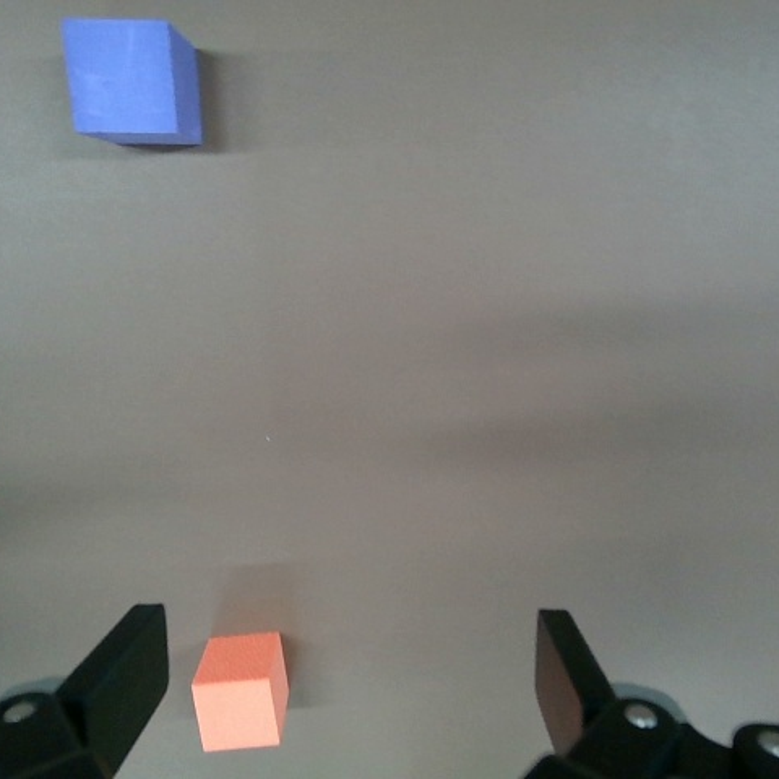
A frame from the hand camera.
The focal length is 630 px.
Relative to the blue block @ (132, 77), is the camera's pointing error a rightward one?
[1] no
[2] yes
2
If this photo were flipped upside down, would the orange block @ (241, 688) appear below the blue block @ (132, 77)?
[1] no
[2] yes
1
